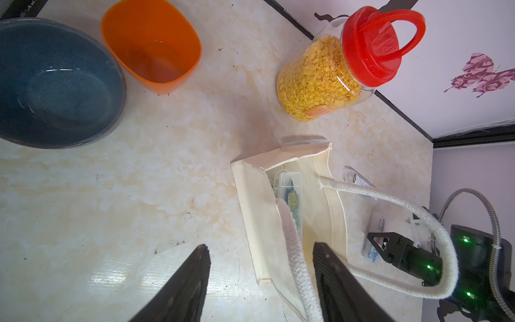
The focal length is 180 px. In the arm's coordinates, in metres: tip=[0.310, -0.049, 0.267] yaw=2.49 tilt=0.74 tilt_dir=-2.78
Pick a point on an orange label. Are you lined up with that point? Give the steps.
Orange label: pixel (320, 110)
Where the gripper would land, going straight down: (197, 204)
Error right in the picture ≈ 0.216 m
Error up in the picture ≈ 0.169 m
Picture right, in the arm's axes = (cos(yaw), sin(yaw)) = (cos(2.49), sin(2.49)) = (-0.795, 0.606)
Picture up, in the arm's axes = (-sin(yaw), cos(yaw)) = (-0.606, -0.795)
Move = error right * picture right + error up * picture up = 0.216 * (-0.795, 0.606) + 0.169 * (-0.606, -0.795) = (-0.274, -0.003) m
Goal = tip + move = (0.310, -0.049) + (-0.274, -0.003) = (0.036, -0.052) m
Length of the move = sqrt((-0.274)^2 + (-0.003)^2) = 0.274 m
Lined up (within 0.02 m)? 0.274 >= 0.02, so no
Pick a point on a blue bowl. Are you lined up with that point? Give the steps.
Blue bowl: pixel (63, 81)
Where the gripper would land, going straight down: (197, 204)
Error right in the picture ≈ -0.189 m
Error up in the picture ≈ 0.170 m
Picture right, in the arm's axes = (cos(yaw), sin(yaw)) = (cos(2.49), sin(2.49)) = (-0.795, 0.606)
Picture up, in the arm's axes = (-sin(yaw), cos(yaw)) = (-0.606, -0.795)
Move = error right * picture right + error up * picture up = -0.189 * (-0.795, 0.606) + 0.170 * (-0.606, -0.795) = (0.047, -0.250) m
Goal = tip + move = (0.310, -0.049) + (0.047, -0.250) = (0.357, -0.299) m
Length of the move = sqrt(0.047^2 + (-0.250)^2) = 0.254 m
Lined up (within 0.02 m)? 0.254 >= 0.02, so no
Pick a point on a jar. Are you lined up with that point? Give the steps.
Jar: pixel (351, 58)
Where the gripper would land, going straight down: (197, 204)
Error right in the picture ≈ 0.180 m
Error up in the picture ≈ 0.200 m
Picture right, in the arm's axes = (cos(yaw), sin(yaw)) = (cos(2.49), sin(2.49)) = (-0.795, 0.606)
Picture up, in the arm's axes = (-sin(yaw), cos(yaw)) = (-0.606, -0.795)
Move = error right * picture right + error up * picture up = 0.180 * (-0.795, 0.606) + 0.200 * (-0.606, -0.795) = (-0.264, -0.050) m
Goal = tip + move = (0.310, -0.049) + (-0.264, -0.050) = (0.046, -0.099) m
Length of the move = sqrt((-0.264)^2 + (-0.050)^2) = 0.269 m
Lined up (within 0.02 m)? 0.269 >= 0.02, so no
